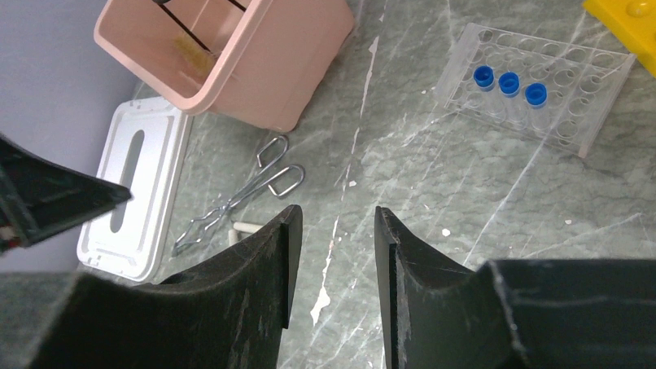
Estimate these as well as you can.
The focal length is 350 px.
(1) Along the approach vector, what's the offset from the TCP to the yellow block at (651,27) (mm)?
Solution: About 179 mm.
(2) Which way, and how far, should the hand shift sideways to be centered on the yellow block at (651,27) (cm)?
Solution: 23.7 cm to the right.
